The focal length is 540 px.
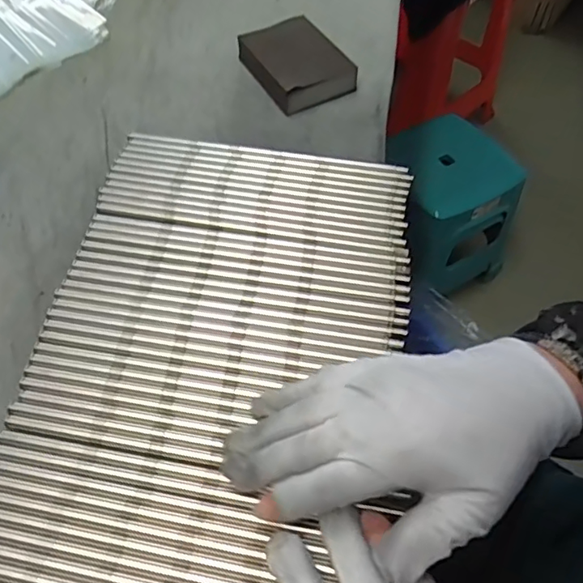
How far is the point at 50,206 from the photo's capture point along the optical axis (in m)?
0.401

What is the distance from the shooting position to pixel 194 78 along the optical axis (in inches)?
19.48

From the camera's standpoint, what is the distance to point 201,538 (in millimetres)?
265

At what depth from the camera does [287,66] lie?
45.2 centimetres

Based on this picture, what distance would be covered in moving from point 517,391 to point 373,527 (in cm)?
9.3

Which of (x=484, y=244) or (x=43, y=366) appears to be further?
(x=484, y=244)

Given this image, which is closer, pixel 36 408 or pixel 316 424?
pixel 316 424

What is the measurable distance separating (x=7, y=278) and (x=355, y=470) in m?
0.269

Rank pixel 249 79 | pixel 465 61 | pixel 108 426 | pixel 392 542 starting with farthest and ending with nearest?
pixel 465 61 > pixel 249 79 > pixel 108 426 > pixel 392 542

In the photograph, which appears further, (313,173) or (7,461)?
(313,173)

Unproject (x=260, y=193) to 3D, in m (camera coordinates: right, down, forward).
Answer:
(-0.024, -0.073, 0.401)

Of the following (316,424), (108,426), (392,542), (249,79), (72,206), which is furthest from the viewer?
(249,79)

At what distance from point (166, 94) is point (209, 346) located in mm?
271

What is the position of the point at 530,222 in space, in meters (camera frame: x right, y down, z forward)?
(0.707, -0.205, 1.634)

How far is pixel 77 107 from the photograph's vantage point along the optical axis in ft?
1.535

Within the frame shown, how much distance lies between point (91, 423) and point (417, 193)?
33.19 inches

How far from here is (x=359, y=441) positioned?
24.2 cm

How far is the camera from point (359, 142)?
0.437 meters

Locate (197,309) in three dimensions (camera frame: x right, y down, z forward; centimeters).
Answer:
(-6.1, 1.2, 34.1)

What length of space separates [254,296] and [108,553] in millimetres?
166

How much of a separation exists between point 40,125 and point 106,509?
0.338m

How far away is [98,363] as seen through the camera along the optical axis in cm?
31.9

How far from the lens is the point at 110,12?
55.3 centimetres
